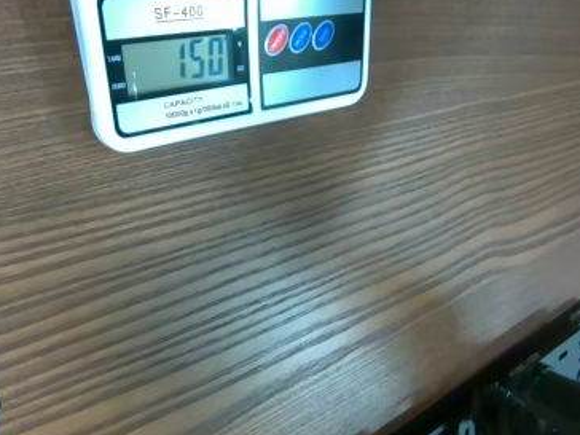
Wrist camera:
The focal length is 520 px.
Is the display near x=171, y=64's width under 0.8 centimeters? no
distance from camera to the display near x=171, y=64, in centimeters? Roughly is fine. about 21 centimeters
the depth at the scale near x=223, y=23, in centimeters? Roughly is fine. about 22 centimeters
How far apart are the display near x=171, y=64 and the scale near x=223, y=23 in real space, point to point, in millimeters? about 30 millimeters
